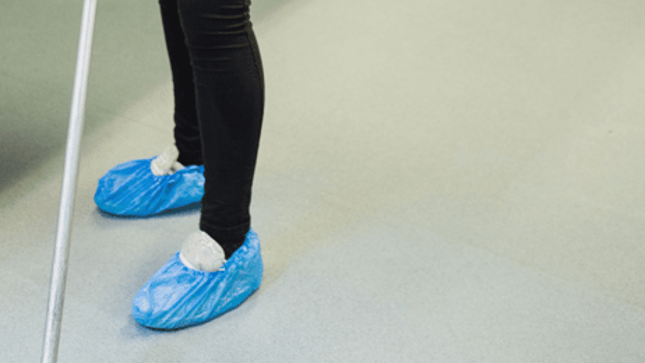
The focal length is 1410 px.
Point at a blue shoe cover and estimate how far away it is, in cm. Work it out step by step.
Position in the image: (198, 289)
Opposite edges: (133, 316), (263, 263)
Apparent size = √((263 − 133)² + (316 − 263)²) = 140 px
Physical size ≈ 23.5 cm
Depth = focal length × physical size / apparent size = 1410 × 23.5 / 140 = 236.7 cm
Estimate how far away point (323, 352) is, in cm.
235.0
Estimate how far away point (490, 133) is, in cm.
313.3
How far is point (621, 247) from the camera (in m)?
2.735
